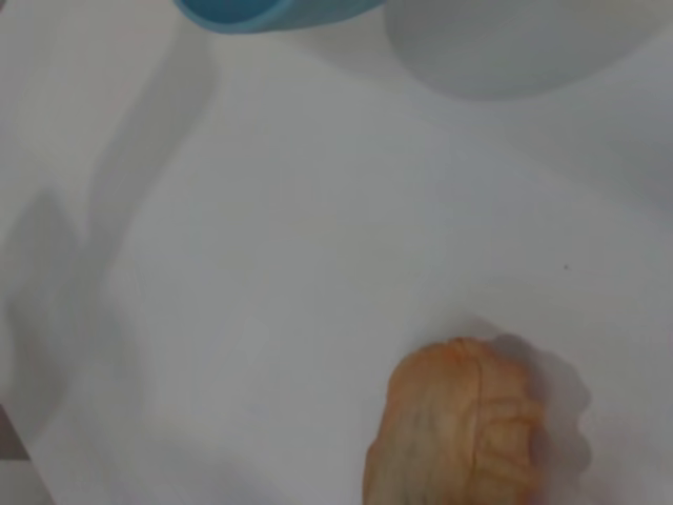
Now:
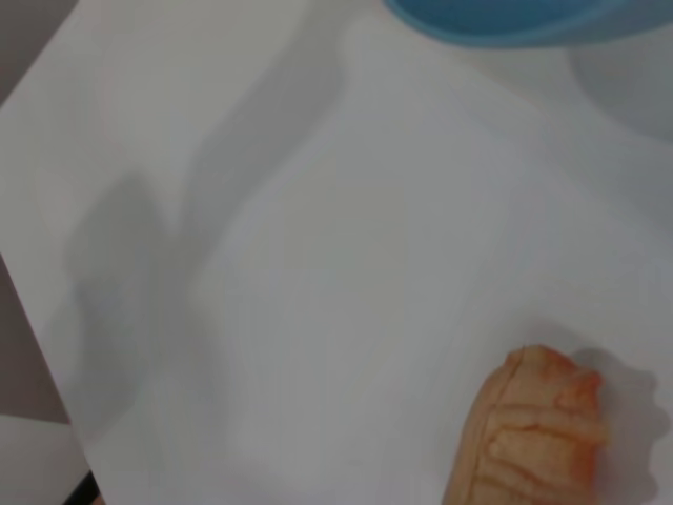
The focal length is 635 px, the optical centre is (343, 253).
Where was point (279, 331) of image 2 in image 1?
[181, 306]
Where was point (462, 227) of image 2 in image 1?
[322, 188]
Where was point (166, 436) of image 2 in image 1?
[93, 416]
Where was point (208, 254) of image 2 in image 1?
[117, 249]
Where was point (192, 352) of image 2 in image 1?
[110, 339]
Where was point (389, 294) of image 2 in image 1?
[268, 255]
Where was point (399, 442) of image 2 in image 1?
[284, 379]
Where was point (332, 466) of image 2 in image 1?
[233, 411]
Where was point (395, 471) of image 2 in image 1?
[283, 404]
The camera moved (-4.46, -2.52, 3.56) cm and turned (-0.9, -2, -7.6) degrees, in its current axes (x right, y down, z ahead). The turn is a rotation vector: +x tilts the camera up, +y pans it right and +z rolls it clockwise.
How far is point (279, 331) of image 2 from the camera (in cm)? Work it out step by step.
Same point in image 1: (181, 306)
Lens distortion: small
Without the rotation = (181, 306) rotated by (0.9, 2, 7.6) degrees = (200, 275)
Parallax in x = 200 - 279 = -79 px
Pixels from centre = 200 - 343 = -143 px
Depth = (focal length * move right - pixels from centre * move ahead) / parallax = (635 * (-4.46) - (-143) * 3.56) / (-79) = (-2832.1 - (-509.08)) / (-79) = -2323.02 / (-79) = 29.4 cm
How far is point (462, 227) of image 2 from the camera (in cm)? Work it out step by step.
Same point in image 1: (322, 188)
Lens distortion: small
Without the rotation = (322, 188) rotated by (0.9, 2, 7.6) degrees = (354, 177)
Parallax in x = 354 - 462 = -108 px
Pixels from centre = 354 - 343 = 11 px
Depth = (focal length * move right - pixels from centre * move ahead) / parallax = (635 * (-4.46) - 11 * 3.56) / (-108) = (-2832.1 - 39.16) / (-108) = -2871.26 / (-108) = 26.6 cm
